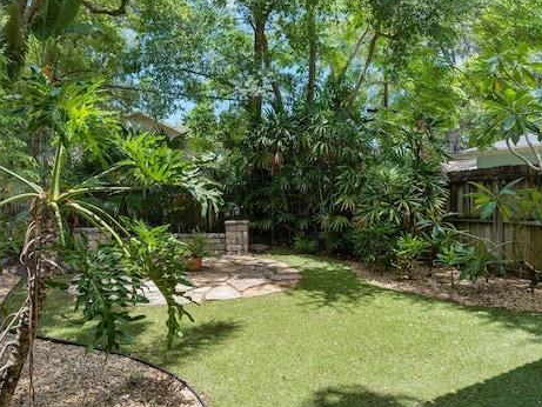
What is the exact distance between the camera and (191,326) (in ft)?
14.3

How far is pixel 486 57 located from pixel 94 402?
4.66 metres

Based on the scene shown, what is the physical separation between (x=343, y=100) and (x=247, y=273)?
467 cm

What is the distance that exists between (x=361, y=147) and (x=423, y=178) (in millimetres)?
1906

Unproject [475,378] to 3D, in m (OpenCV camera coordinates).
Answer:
(1.50, 1.28, 3.15)

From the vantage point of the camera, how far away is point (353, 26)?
33.6ft

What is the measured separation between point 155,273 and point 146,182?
507 millimetres

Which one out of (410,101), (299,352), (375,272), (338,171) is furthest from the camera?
(410,101)

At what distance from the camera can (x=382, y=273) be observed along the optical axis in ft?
22.1

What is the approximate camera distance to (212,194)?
234 cm

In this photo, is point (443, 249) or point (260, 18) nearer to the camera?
point (443, 249)

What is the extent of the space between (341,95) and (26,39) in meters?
6.09

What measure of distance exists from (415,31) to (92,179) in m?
6.97

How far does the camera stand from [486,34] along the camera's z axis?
32.2 feet

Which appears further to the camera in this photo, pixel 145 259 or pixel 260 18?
pixel 260 18

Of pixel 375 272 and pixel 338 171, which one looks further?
pixel 338 171

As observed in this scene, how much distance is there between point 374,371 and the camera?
330cm

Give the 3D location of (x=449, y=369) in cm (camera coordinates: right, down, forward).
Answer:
(137, 128, 329)

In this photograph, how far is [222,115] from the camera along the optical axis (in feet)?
32.0

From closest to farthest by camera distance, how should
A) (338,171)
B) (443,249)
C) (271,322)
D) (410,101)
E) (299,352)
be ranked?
1. (299,352)
2. (271,322)
3. (443,249)
4. (338,171)
5. (410,101)

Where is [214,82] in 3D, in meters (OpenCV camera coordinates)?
(-1.28, -2.72, 9.37)

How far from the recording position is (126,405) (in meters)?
2.68

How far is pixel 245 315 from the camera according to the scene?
4.65 m
